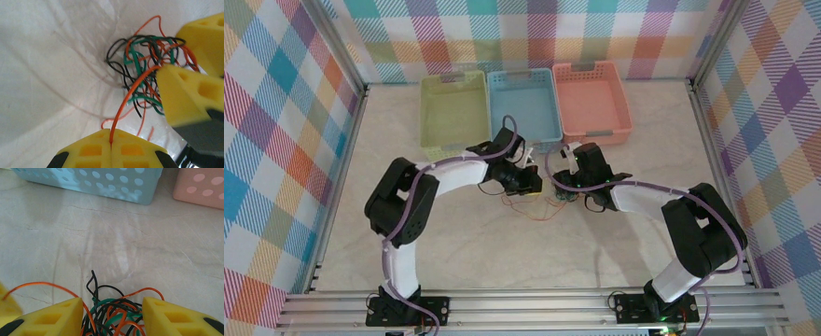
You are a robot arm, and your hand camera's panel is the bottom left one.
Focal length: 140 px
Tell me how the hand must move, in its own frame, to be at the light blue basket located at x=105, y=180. left 0.007 m, up 0.077 m and forward 0.091 m
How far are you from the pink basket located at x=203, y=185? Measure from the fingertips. about 0.131 m
